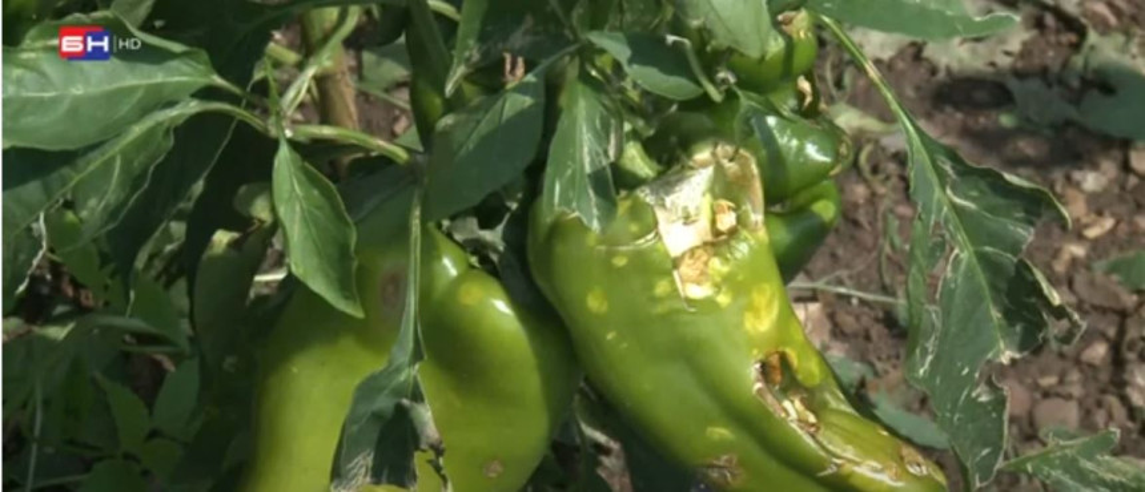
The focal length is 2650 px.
Of the green leaf at [316, 230] and pixel [858, 363], the camera is closer to the green leaf at [316, 230].
The distance of the green leaf at [316, 230] from pixel [782, 412] is about 15.1 centimeters.
The green pepper at [763, 137] has a depth from the camera of 80.3 centimeters.
Seen from the camera, pixel [782, 412] lies at a depth of 79.3 centimeters.
The camera is separated from pixel [511, 317] by 79.4 centimeters.
